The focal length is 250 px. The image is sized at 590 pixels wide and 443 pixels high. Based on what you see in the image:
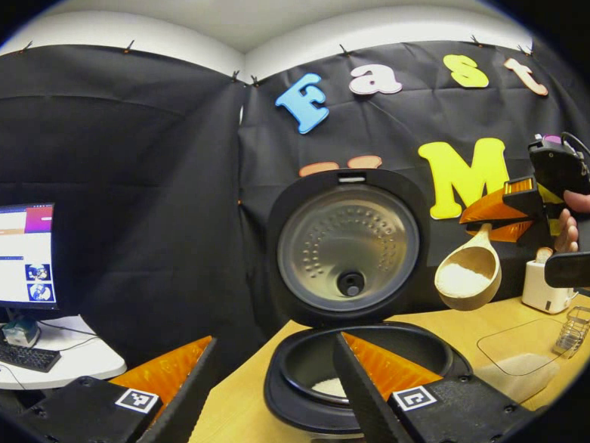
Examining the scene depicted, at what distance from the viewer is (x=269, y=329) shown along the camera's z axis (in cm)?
96.3

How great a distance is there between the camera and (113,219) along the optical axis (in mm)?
624

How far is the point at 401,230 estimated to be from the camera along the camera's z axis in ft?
1.00

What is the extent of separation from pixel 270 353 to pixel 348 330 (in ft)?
1.00

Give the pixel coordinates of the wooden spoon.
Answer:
[469, 271]

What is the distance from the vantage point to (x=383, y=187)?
0.28 meters

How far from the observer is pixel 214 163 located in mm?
977

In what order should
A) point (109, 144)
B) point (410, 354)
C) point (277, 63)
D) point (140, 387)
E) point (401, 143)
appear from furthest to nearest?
point (277, 63), point (401, 143), point (109, 144), point (410, 354), point (140, 387)

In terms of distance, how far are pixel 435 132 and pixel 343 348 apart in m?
0.86

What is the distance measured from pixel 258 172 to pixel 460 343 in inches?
40.17

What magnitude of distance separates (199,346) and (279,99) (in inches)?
48.28

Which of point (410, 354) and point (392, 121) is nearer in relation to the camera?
point (410, 354)

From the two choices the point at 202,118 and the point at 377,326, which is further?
the point at 202,118

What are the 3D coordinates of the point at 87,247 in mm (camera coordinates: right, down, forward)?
(-648, 78, 541)

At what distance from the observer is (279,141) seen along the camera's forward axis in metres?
1.05

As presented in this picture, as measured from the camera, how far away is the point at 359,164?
85.4cm

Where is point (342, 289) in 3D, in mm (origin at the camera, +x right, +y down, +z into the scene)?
(69, 109, 327)

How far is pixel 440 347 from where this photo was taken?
20.8 cm
